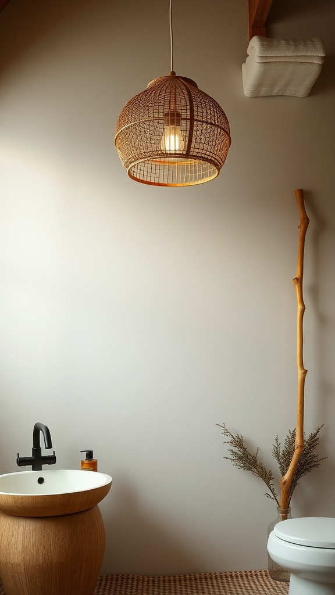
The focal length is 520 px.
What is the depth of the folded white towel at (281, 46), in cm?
231.6
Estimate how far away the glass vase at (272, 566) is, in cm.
224.2
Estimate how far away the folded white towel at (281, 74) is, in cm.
244.1
